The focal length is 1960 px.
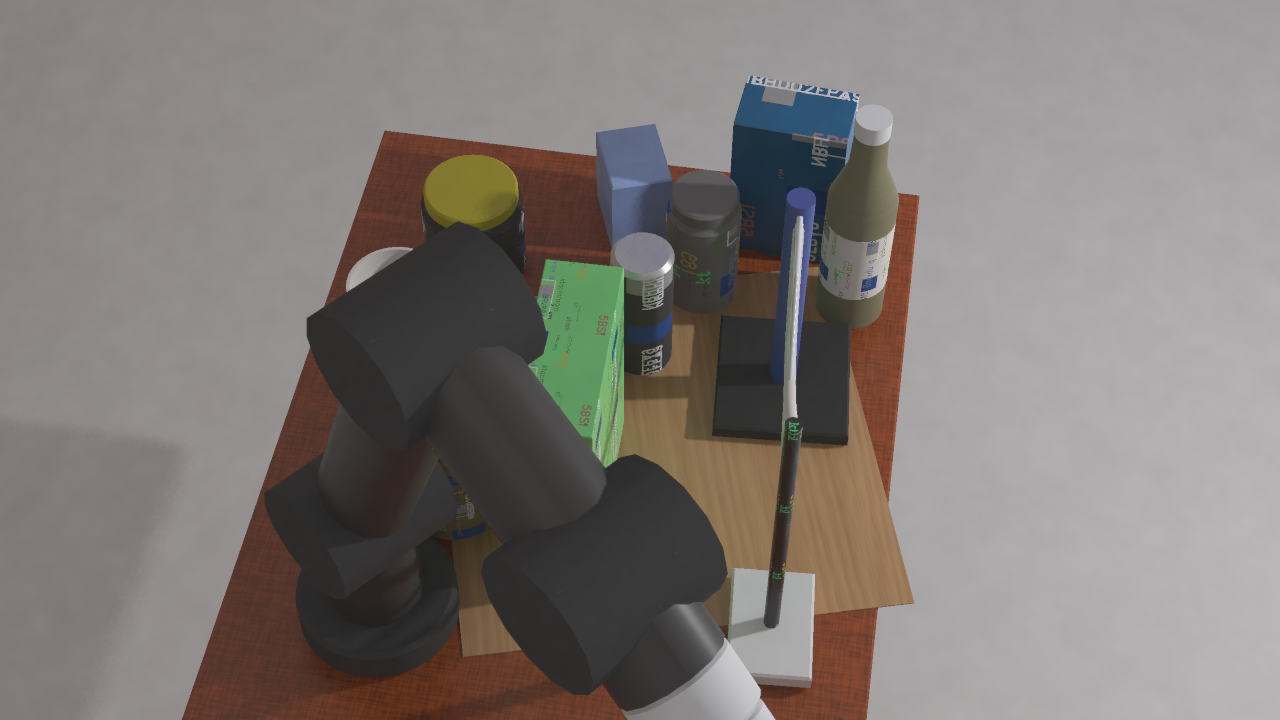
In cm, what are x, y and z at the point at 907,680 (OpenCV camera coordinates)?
(31.2, 37.4, 228.9)

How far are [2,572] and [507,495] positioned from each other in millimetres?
1458

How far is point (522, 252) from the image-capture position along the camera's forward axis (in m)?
1.75

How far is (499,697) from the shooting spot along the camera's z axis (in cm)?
150.8

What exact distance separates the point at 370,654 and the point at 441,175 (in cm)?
44.4

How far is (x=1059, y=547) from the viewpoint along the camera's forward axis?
7.894ft

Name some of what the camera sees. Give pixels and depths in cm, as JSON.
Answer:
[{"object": "jar", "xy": [704, 240], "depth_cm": 166.5}, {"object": "can", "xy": [646, 301], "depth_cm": 162.1}]

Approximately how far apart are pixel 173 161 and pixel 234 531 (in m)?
0.65

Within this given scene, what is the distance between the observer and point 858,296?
1703 mm

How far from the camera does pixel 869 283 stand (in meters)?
1.69

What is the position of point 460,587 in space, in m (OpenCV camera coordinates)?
(-0.143, 0.182, 1.569)

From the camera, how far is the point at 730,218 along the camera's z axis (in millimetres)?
1661

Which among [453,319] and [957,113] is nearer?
[453,319]

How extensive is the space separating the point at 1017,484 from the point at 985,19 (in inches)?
34.20

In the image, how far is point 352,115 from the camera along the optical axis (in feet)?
9.40

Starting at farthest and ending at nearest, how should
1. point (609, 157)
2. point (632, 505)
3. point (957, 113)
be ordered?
point (957, 113)
point (609, 157)
point (632, 505)

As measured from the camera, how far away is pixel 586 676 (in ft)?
3.56

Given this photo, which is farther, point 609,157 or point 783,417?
point 609,157
